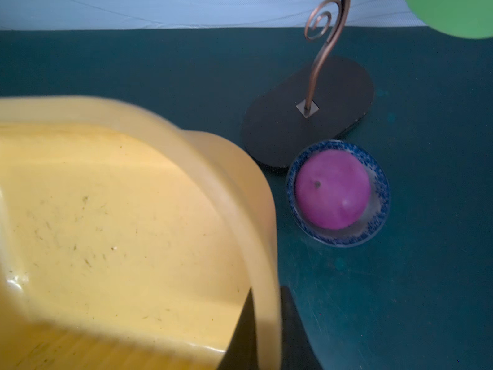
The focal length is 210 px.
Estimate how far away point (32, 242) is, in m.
0.145
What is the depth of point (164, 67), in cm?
39.8
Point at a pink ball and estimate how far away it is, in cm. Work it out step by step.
Location: (331, 189)
Edge pixels: (301, 210), (364, 168)
Apparent size = sqrt((364 - 301)^2 + (210 - 168)^2) = 76 px
Physical size ≈ 8.0 cm
Distance = focal length * physical size / apparent size = 210 * 8.0 / 76 = 22.1 cm
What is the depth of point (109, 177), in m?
0.130
